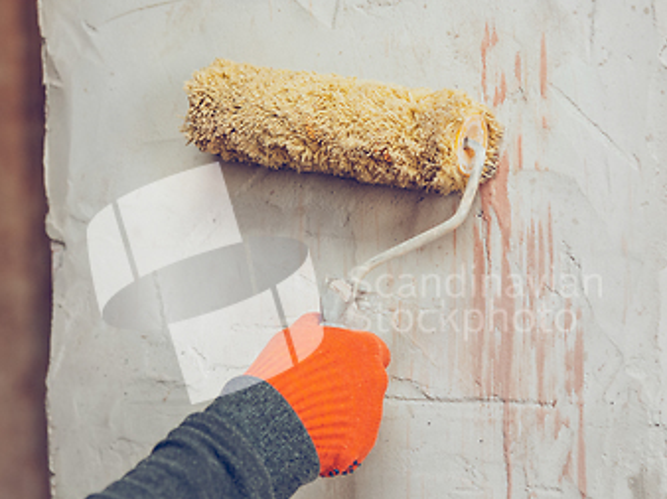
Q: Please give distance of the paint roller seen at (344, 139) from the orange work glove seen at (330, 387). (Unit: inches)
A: about 6.9 in
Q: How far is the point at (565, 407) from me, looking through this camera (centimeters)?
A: about 59.1 cm
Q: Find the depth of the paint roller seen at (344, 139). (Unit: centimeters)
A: about 56.0 cm
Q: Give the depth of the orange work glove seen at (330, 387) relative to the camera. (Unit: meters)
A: about 0.525 m
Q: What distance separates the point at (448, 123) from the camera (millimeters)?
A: about 542 mm
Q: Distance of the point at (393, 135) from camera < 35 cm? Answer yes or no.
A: no
